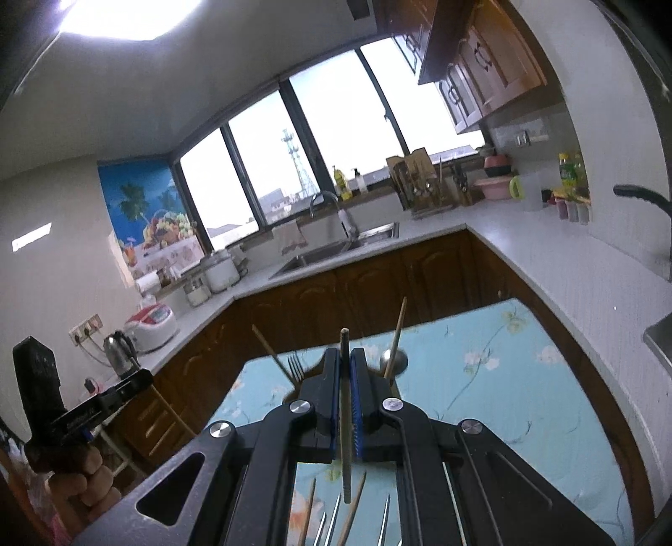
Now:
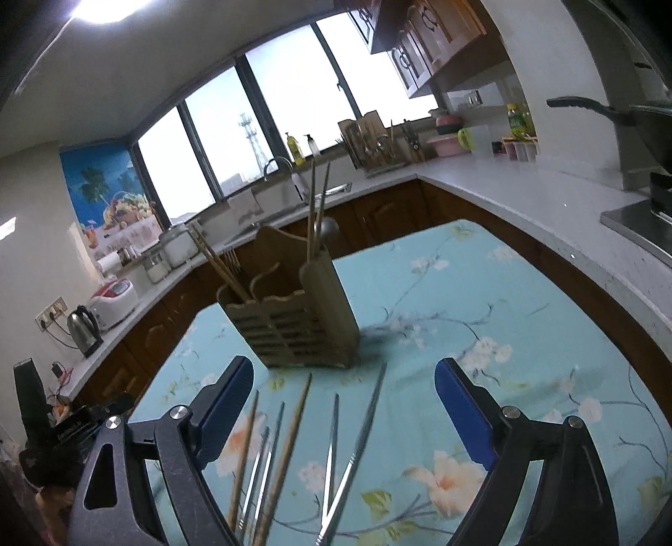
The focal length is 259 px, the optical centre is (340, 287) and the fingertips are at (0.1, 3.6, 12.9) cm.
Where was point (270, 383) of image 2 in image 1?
[327, 472]
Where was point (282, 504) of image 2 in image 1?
out of view
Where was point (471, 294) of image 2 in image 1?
[515, 405]
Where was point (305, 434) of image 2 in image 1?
[359, 526]
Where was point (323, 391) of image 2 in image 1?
[376, 491]
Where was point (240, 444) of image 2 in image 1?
[300, 524]
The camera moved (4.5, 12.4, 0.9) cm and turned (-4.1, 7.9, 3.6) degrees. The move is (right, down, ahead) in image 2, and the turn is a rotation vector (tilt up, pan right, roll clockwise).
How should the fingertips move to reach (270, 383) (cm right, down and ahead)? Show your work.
Match in image 1: (327, 472)
Lens distortion: too large to triangulate
Estimated depth ≈ 31.5 cm
Right of the camera ≈ -9.1 cm
Down from the camera ≈ 12.6 cm
Offset = (right, down, depth) − fingertips = (-9.1, 12.6, 31.5) − (0.1, 3.6, 12.9) = (-9.2, 9.0, 18.6) cm
Between the fingers? no
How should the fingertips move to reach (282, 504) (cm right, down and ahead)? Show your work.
Match in image 1: out of view, so can't triangulate
Estimated depth ≈ 16.1 cm
Right of the camera ≈ -5.0 cm
Down from the camera ≈ 18.8 cm
Offset = (right, down, depth) − fingertips = (-5.0, 18.8, 16.1) − (0.1, 3.6, 12.9) = (-5.1, 15.2, 3.2) cm
Between the fingers? no
